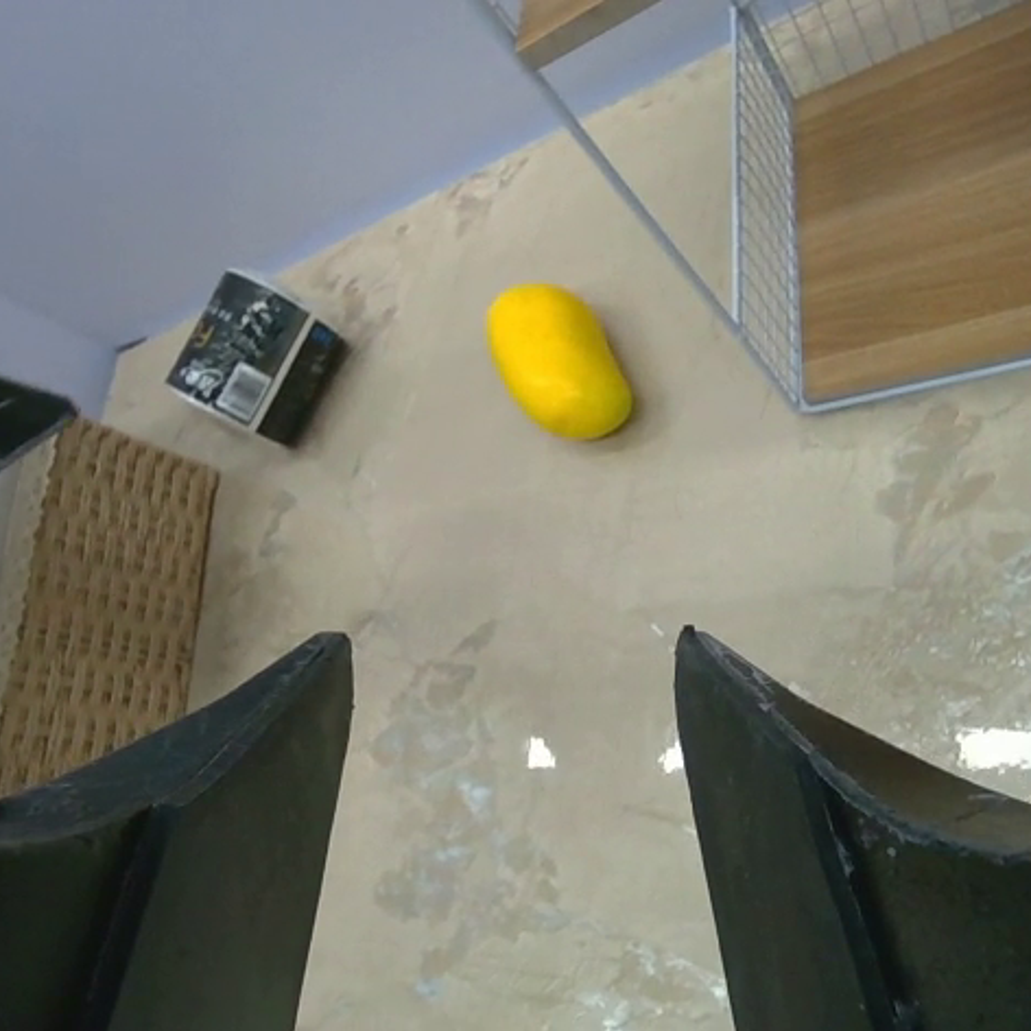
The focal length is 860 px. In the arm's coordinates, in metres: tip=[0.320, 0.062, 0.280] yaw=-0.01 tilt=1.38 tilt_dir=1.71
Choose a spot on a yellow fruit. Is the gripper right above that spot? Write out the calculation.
Yellow fruit: at (551, 350)
Where the gripper would land: (914, 814)
Offset right in the picture ≈ -0.130 m
Offset up in the picture ≈ 0.250 m
Picture right, in the arm's axes = (cos(yaw), sin(yaw)) = (cos(-0.01), sin(-0.01)) = (1.000, -0.010)
Picture up, in the arm's axes = (-sin(yaw), cos(yaw)) = (0.010, 1.000)
Move = offset right × picture right + offset up × picture up = -0.130 × (1.000, -0.010) + 0.250 × (0.010, 1.000) = (-0.128, 0.251) m
Goal = tip + move = (0.320, 0.062) + (-0.128, 0.251) = (0.192, 0.313) m
Length of the move = √((-0.128)² + 0.251²) = 0.282 m
Lined up (within 0.02 m)? 0.282 ≥ 0.02, so no
